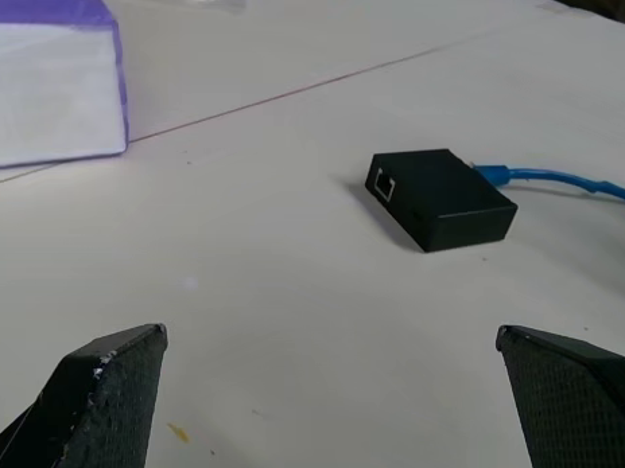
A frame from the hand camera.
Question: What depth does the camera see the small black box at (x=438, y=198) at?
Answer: 23.0 centimetres.

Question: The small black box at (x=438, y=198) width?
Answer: 6.3 centimetres.

